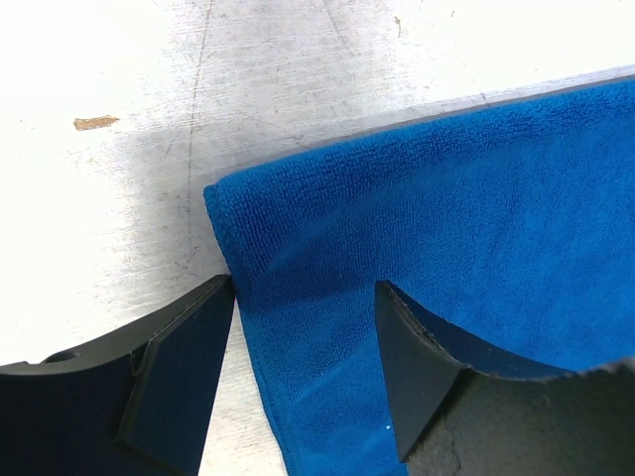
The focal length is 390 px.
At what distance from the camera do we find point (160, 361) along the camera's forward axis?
84 mm

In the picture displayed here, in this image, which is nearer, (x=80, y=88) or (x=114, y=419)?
(x=114, y=419)

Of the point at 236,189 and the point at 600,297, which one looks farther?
the point at 600,297

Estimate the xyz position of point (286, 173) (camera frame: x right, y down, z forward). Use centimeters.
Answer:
(-1.0, -2.4, 13.3)

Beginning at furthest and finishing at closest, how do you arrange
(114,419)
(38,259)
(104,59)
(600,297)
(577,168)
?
(600,297)
(577,168)
(38,259)
(104,59)
(114,419)

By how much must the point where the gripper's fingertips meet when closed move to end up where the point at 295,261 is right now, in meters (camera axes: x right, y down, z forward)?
(-0.003, -0.010, 0.002)

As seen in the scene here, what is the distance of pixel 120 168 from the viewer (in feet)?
0.404

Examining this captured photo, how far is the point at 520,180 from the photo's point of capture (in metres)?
0.154

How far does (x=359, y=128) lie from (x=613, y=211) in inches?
5.02

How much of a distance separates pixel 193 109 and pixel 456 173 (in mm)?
95

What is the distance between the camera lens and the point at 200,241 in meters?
0.142

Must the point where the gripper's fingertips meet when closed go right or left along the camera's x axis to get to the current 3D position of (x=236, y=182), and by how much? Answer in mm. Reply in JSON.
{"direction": "left", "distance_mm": 21}

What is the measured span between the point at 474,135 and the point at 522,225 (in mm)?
51

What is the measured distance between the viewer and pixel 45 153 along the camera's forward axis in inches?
4.57

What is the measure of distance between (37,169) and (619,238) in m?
0.239

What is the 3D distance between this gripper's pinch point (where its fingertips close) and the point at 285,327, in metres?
0.026

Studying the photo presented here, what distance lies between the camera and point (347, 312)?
16.9 cm

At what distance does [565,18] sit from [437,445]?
0.466 ft

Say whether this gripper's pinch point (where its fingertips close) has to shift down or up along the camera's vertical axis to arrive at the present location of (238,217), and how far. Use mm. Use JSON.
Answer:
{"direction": "up", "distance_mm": 26}

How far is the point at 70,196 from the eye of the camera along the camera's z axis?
12.4 centimetres

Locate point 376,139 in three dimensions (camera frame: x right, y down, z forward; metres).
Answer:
(0.021, -0.036, 0.135)

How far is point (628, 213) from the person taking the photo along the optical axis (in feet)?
0.575

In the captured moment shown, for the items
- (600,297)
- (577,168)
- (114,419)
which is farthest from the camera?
(600,297)

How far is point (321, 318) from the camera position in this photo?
16.8 cm

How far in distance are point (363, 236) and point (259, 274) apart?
0.043m

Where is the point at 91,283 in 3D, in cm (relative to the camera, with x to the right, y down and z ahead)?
(-8.1, 1.5, 14.0)

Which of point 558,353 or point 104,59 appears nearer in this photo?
point 104,59
